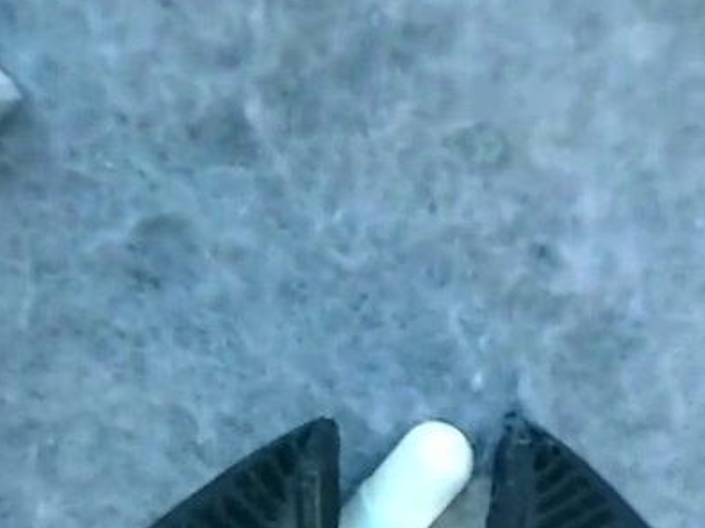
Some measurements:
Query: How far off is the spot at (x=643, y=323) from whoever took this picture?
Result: 0.107 metres
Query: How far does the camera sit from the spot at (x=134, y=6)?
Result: 0.105 metres
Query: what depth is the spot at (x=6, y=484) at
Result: 0.129 metres
